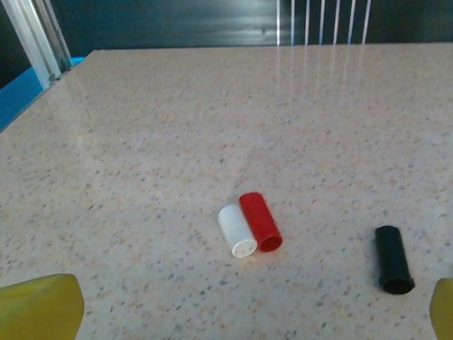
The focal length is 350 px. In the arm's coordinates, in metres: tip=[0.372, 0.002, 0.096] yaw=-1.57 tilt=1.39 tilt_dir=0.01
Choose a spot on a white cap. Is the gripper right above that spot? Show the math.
White cap: pixel (235, 231)
Going straight down, the gripper lands: below the image
Gap right in the image: about -0.013 m
Gap up in the image: about 0.088 m
Image right, in the arm's axes = (cos(yaw), sin(yaw)) = (cos(-1.57), sin(-1.57)) = (0.001, -1.000)
Image up, in the arm's axes = (-sin(yaw), cos(yaw)) = (1.000, 0.001)
Move = gap right * image right + gap up * image up = -0.013 * (0.001, -1.000) + 0.088 * (1.000, 0.001) = (0.088, 0.013) m
Goal = tip + move = (0.372, 0.002) + (0.088, 0.013) = (0.460, 0.015) m
Distance to move = sqrt(0.088^2 + 0.013^2) = 0.089 m
Lined up (within 0.02 m)? 0.089 >= 0.02, so no
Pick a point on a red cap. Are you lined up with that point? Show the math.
Red cap: pixel (260, 221)
Going straight down, the gripper lands: below the image
Gap right in the image: about 0.001 m
Gap up in the image: about 0.095 m
Image right, in the arm's axes = (cos(yaw), sin(yaw)) = (cos(-1.57), sin(-1.57)) = (0.001, -1.000)
Image up, in the arm's axes = (-sin(yaw), cos(yaw)) = (1.000, 0.001)
Move = gap right * image right + gap up * image up = 0.001 * (0.001, -1.000) + 0.095 * (1.000, 0.001) = (0.095, -0.001) m
Goal = tip + move = (0.372, 0.002) + (0.095, -0.001) = (0.467, 0.001) m
Distance to move = sqrt(0.095^2 + (-0.001)^2) = 0.095 m
Lined up (within 0.02 m)? 0.095 >= 0.02, so no
